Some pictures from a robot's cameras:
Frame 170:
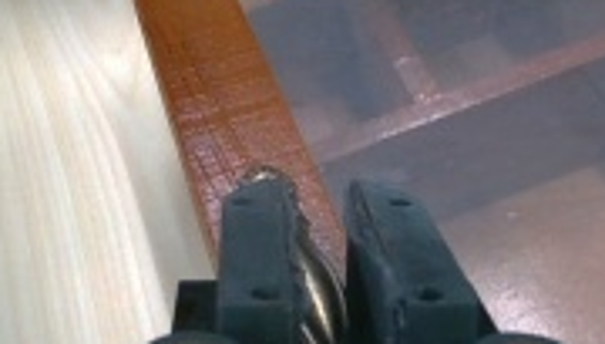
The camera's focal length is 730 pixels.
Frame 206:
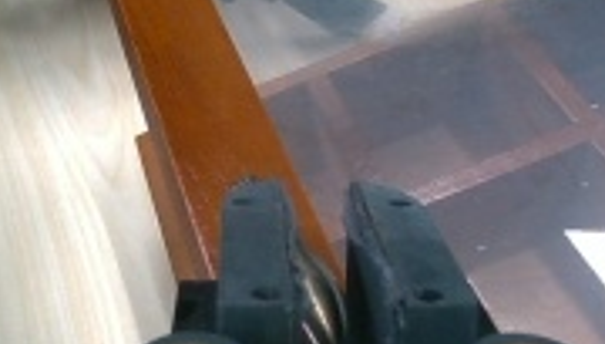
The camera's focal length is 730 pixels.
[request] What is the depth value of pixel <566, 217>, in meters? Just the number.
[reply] 0.186
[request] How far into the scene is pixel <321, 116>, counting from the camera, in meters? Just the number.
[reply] 0.193
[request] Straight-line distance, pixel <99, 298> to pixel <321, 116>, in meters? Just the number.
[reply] 0.131
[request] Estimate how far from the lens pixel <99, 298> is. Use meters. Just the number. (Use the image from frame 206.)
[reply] 0.274
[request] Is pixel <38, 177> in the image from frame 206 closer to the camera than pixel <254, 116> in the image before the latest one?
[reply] no
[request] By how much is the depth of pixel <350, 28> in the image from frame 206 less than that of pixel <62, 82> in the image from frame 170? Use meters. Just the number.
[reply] 0.079
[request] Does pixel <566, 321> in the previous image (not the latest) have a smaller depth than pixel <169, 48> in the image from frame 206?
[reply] yes
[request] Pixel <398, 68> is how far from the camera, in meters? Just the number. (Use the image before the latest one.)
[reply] 0.204
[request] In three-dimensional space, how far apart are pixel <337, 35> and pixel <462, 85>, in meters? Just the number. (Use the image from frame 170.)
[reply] 0.038
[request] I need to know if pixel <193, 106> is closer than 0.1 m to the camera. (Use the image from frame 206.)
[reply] no
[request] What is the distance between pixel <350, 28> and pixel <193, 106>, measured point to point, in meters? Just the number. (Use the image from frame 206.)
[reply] 0.066
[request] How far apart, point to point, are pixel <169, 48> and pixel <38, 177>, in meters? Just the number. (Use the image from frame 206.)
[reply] 0.156
